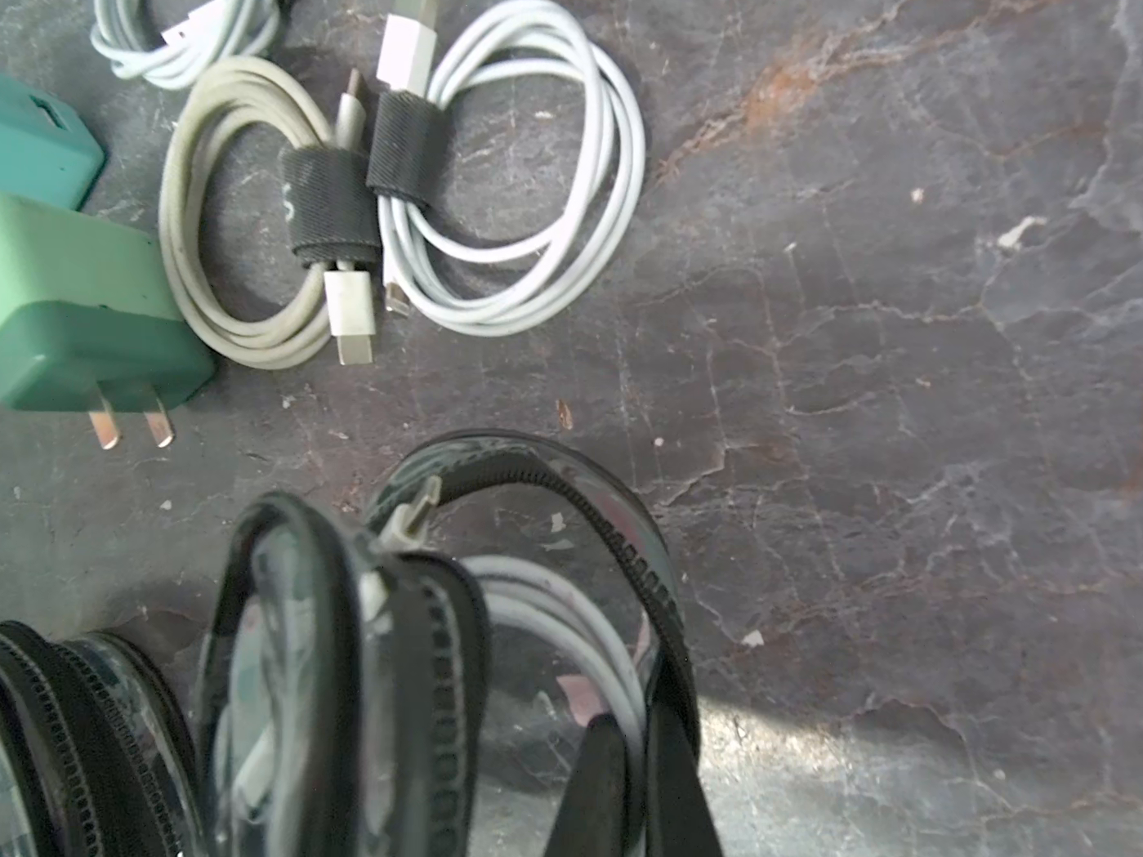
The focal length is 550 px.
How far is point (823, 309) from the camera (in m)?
0.118
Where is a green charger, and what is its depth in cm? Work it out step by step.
Pixel: (80, 335)
Endpoints: (32, 410), (112, 223)
Size in pixels = sqrt((112 - 32)**2 + (410 - 223)**2) = 203 px
Physical size ~ 5.2 cm
Distance from the camera = focal length * physical size / size in pixels = 550 * 5.2 / 203 = 14.1 cm
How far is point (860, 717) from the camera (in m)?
0.121
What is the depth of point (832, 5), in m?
0.115
